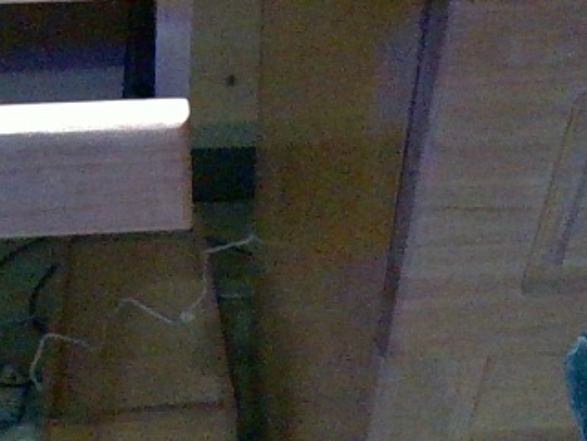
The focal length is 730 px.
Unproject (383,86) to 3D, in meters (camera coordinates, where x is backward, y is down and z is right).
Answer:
(-0.374, -0.068, 0.044)

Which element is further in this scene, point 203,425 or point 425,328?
point 203,425

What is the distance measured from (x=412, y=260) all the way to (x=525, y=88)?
0.10 meters

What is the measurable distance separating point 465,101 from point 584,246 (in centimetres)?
11.1

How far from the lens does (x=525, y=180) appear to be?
35.2 cm

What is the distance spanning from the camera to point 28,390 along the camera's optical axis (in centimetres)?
111.5

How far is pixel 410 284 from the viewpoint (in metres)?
0.38

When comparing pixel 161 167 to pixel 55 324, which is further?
pixel 55 324

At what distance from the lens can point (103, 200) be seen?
0.25m

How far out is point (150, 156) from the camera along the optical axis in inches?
9.85

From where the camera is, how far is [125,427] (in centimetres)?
97.0

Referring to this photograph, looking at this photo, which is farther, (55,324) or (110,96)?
(55,324)

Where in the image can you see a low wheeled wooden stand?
[141, 374]

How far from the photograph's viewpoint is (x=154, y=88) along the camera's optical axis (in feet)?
0.97

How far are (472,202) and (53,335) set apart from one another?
35.08 inches

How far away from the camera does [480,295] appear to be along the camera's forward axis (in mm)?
391

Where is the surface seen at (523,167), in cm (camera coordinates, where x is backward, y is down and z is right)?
(-34.7, -2.5, 10.4)

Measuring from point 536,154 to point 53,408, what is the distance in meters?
0.83
